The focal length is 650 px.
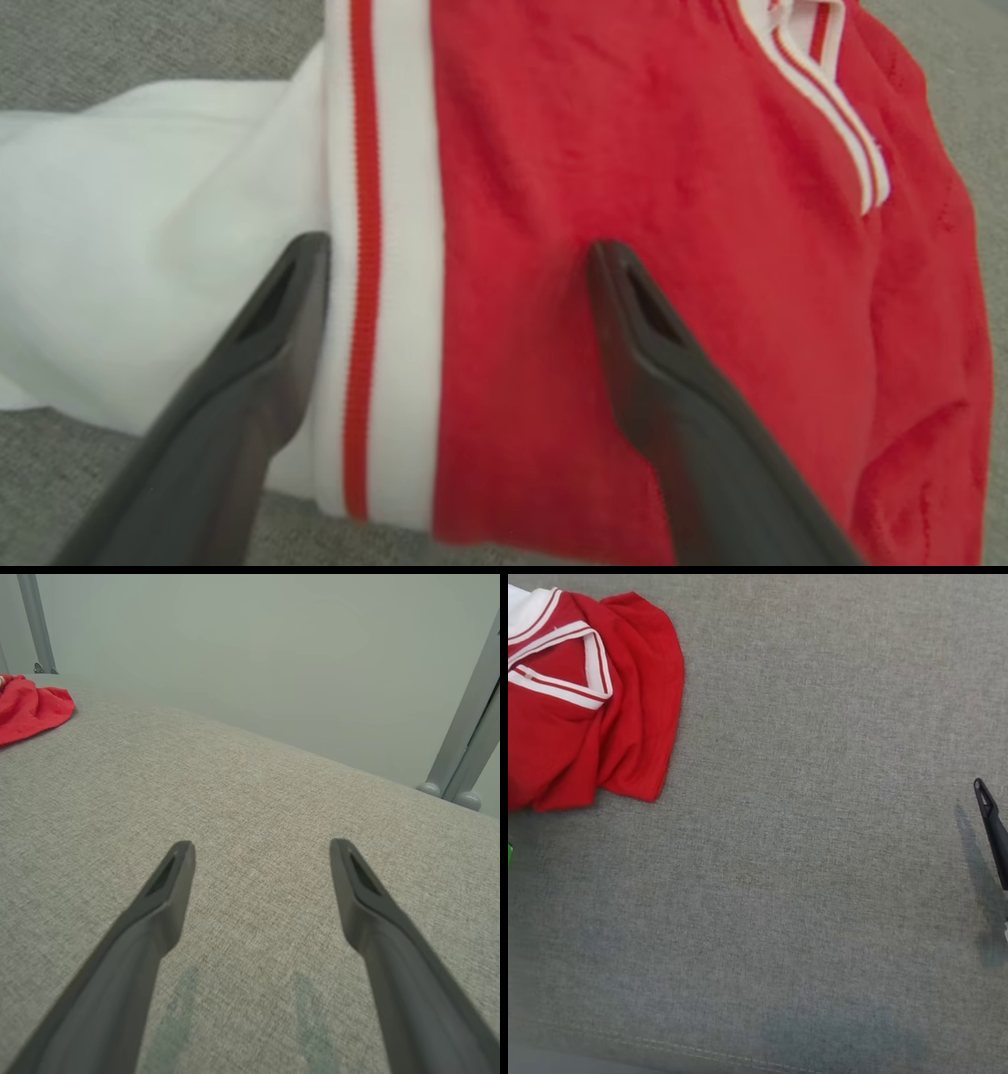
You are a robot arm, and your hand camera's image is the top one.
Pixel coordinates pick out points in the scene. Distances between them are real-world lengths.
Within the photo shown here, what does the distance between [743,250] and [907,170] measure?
126mm

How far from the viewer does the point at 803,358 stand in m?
0.100

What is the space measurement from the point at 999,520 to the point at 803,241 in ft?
0.388

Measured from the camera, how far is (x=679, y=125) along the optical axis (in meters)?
0.097

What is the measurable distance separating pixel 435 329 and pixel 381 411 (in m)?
0.012

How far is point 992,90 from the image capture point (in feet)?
0.811

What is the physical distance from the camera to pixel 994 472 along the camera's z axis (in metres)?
0.177

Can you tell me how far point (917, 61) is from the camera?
23.6cm

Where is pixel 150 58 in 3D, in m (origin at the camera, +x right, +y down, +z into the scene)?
(-0.086, -0.055, 0.144)

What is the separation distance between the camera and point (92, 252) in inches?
3.41

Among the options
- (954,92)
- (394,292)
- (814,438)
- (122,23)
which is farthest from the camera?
(954,92)

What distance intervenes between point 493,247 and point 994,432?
0.171 meters

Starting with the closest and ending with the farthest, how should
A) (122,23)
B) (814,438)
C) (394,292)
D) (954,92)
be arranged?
(394,292)
(814,438)
(122,23)
(954,92)

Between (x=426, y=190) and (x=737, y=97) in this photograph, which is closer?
(x=426, y=190)

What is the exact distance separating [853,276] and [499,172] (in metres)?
0.071

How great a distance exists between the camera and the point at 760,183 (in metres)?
0.104

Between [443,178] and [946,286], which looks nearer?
[443,178]

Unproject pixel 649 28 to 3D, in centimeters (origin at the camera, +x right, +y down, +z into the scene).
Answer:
(2.2, -3.9, 9.7)

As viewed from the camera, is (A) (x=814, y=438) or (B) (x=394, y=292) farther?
(A) (x=814, y=438)

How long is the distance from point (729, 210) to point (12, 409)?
5.09 inches

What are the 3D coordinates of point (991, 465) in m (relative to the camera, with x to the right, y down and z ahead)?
(0.125, 0.047, 0.178)

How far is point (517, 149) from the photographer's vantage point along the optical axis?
79 millimetres

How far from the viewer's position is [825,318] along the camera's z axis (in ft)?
0.352
